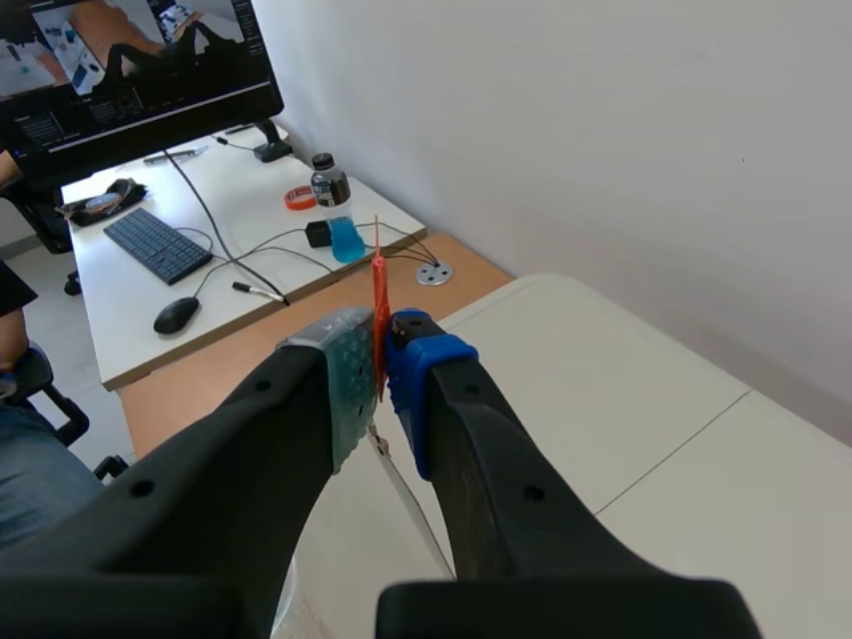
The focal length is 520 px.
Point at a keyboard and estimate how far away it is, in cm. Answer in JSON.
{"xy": [152, 242], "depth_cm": 124.4}
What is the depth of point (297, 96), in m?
1.510
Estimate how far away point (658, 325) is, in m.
0.723
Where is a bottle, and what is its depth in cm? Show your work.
Position in the image: (329, 183)
Edges: (320, 153), (354, 260)
Apparent size = √((354 - 320)² + (260 - 153)²) = 112 px
Physical size ≈ 22.8 cm
Distance = focal length · physical size / apparent size = 520 · 22.8 / 112 = 105.9 cm
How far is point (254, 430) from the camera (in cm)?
7.9
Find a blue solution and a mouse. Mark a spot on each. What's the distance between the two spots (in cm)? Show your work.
Blue solution: pixel (348, 245), depth ≈ 107.8 cm
Mouse: pixel (176, 316), depth ≈ 99.4 cm
Difference across the image ≈ 34.8 cm
Depth difference = 107.8 - 99.4 = 8.4 cm
Straight-line distance = √(difference across the image² + depth difference²) = √(34.8² + 8.4²) = 35.8 cm
